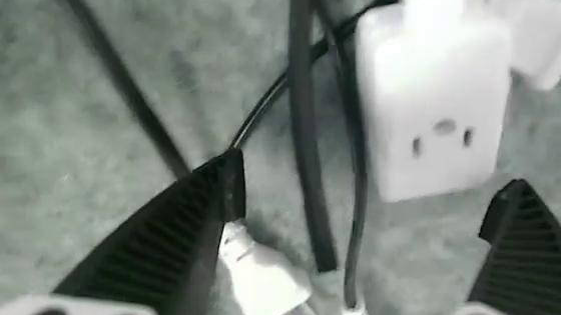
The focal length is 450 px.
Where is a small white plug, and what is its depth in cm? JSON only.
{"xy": [263, 279], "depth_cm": 14.7}
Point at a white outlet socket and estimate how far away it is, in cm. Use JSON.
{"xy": [433, 93], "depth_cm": 11.0}
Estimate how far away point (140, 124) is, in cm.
13.2
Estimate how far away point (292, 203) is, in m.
0.143
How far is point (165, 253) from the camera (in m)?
0.093
